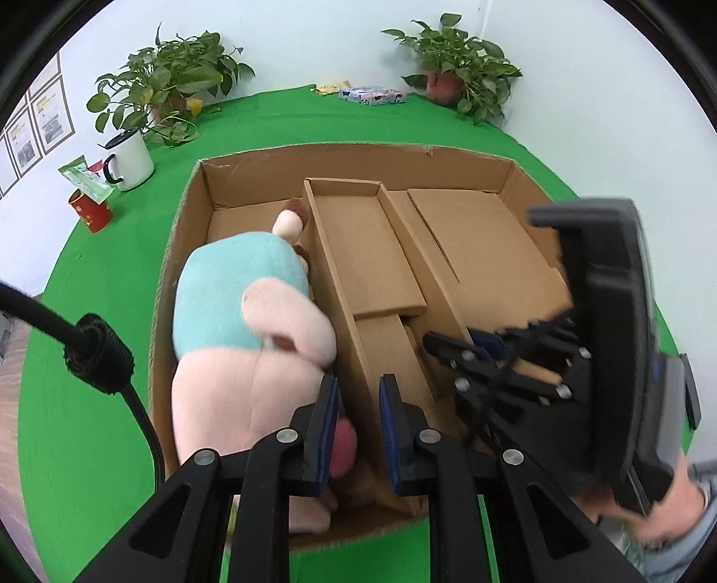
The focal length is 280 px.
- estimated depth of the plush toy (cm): 13.0
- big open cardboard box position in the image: (341, 155)
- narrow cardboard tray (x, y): (363, 251)
